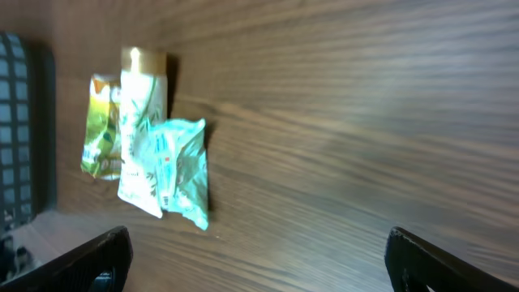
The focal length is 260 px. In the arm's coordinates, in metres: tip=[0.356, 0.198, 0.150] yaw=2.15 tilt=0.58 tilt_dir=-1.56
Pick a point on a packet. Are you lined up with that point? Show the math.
Packet: pixel (101, 147)
Going straight down, the gripper lands at: (344, 164)
Gap right in the picture ≈ -0.286 m
Gap up in the picture ≈ 0.001 m
Picture right, in the arm's axes = (cos(yaw), sin(yaw)) = (cos(2.15), sin(2.15)) = (-0.547, 0.837)
Picture up, in the arm's axes = (-sin(yaw), cos(yaw)) = (-0.837, -0.547)
Move = gap right * picture right + gap up * picture up = -0.286 * (-0.547, 0.837) + 0.001 * (-0.837, -0.547) = (0.156, -0.240) m
New position = tip + move = (0.356, 0.198) + (0.156, -0.240) = (0.512, -0.042) m
Length of the move = sqrt(0.156^2 + (-0.240)^2) = 0.286 m
Lined up (within 0.02 m)? 0.286 >= 0.02, so no
